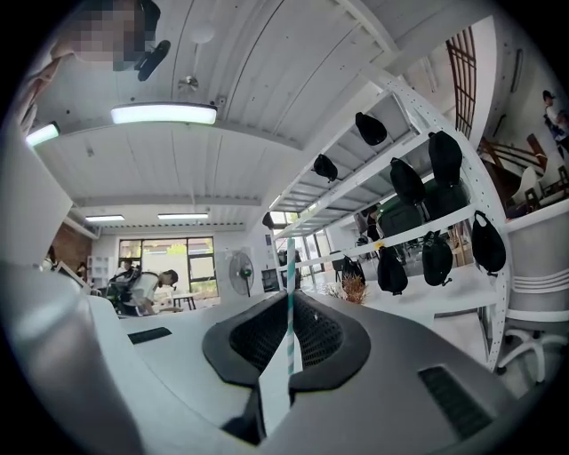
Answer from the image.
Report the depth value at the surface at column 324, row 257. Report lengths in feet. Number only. 3.5
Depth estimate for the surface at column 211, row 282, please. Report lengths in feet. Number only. 12.7
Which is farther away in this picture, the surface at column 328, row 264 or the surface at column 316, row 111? surface at column 328, row 264
